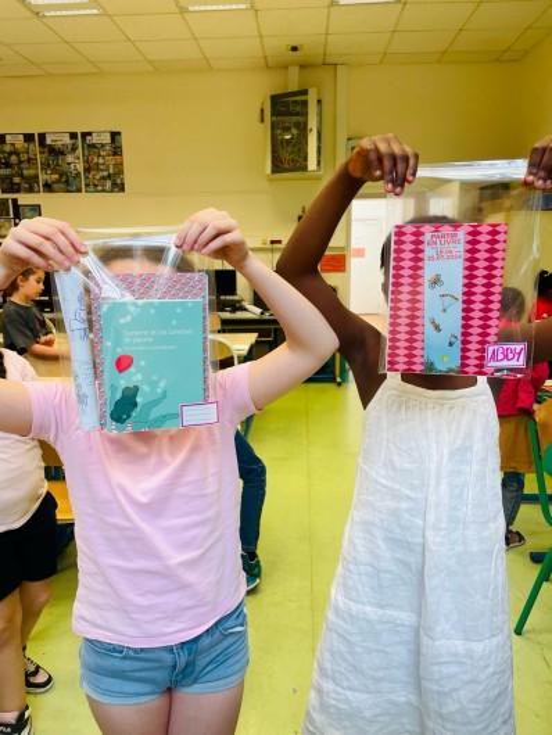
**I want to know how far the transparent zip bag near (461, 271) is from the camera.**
~41.4 inches

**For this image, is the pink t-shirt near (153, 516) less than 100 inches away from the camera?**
yes

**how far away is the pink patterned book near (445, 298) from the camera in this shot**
~41.6 inches

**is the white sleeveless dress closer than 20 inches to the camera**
no

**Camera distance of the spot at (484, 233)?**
~41.1 inches

